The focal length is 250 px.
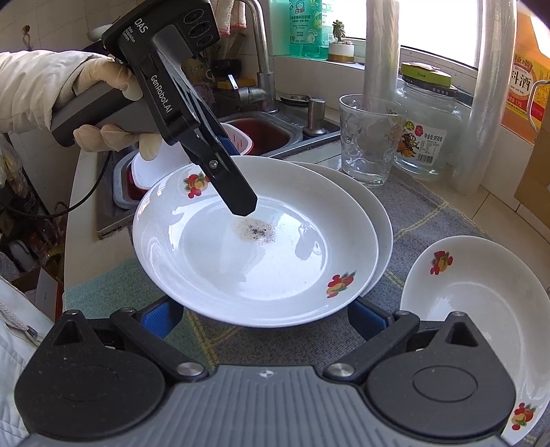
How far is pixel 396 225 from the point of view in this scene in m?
0.235

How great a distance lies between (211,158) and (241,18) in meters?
0.472

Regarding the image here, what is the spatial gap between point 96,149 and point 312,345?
228mm

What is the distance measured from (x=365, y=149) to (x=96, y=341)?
0.275 meters

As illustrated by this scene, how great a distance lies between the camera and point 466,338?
0.062m

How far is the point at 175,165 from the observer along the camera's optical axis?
474 millimetres

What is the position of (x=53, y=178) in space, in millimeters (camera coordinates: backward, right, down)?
(-1203, -1375, -370)

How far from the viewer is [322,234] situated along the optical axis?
189mm

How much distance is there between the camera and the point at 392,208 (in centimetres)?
25.4

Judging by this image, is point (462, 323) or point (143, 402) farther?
point (462, 323)

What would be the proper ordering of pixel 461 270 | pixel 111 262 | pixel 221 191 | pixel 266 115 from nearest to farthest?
pixel 221 191, pixel 461 270, pixel 111 262, pixel 266 115

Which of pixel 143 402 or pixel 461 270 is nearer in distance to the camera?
pixel 143 402

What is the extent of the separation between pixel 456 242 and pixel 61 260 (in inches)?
62.81

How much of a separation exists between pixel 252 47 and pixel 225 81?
13.8cm

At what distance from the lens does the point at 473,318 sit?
149 millimetres

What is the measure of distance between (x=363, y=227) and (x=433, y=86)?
225mm

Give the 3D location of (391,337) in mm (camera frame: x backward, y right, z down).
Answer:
(-69, 40, 32)

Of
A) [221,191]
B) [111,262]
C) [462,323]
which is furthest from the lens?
[111,262]

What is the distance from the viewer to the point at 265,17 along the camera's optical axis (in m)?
0.486

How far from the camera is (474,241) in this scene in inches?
6.66

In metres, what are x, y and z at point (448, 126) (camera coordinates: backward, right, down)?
(-0.237, 0.227, -0.135)

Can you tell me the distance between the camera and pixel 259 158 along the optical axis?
0.214 meters
